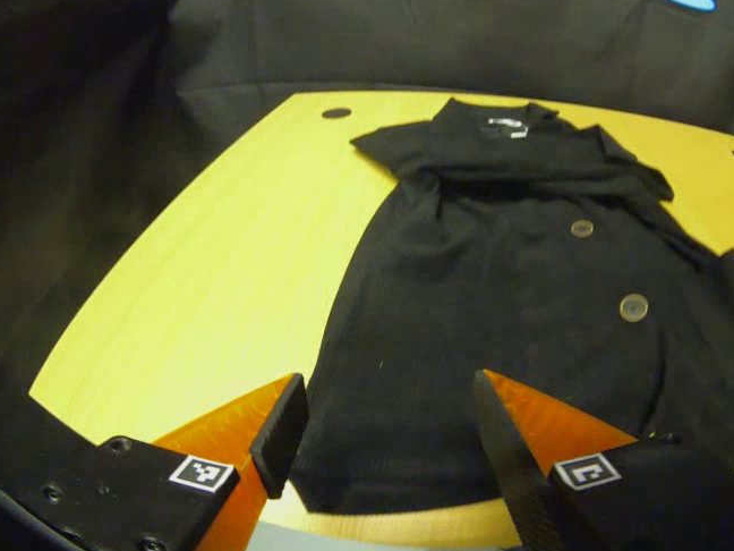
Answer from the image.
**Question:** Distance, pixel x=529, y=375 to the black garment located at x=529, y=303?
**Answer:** About 5.9 centimetres, straight-line.

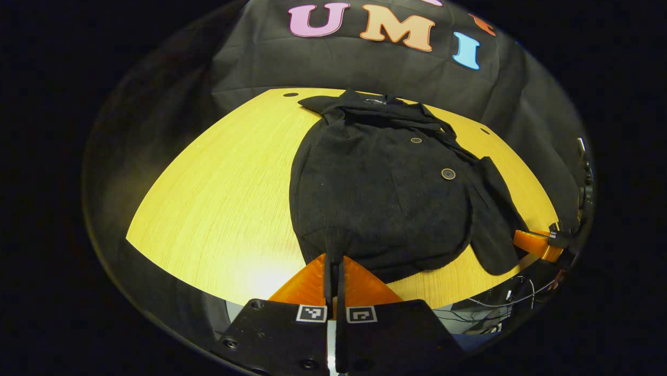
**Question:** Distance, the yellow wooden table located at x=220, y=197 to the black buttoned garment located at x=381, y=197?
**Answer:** About 18.2 centimetres, straight-line.

